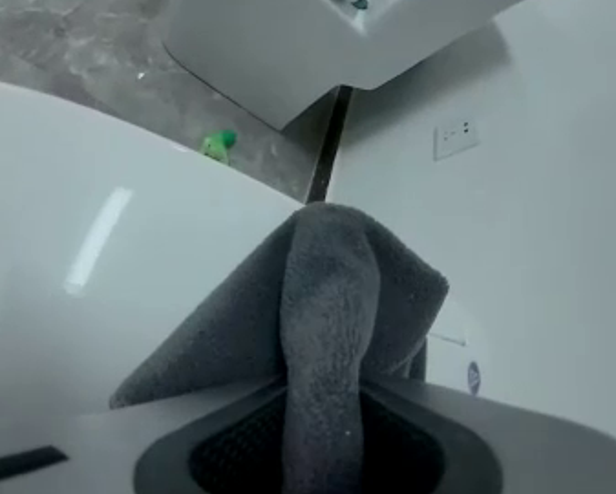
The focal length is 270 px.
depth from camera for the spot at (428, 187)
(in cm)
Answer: 41.2 centimetres
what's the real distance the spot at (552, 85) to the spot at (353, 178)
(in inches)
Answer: 16.5 inches
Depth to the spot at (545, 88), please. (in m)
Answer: 0.284 metres
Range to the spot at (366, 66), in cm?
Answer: 45.6 centimetres
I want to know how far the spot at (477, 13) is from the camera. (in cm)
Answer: 30.4 centimetres
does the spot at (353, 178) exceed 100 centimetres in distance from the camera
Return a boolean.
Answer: False
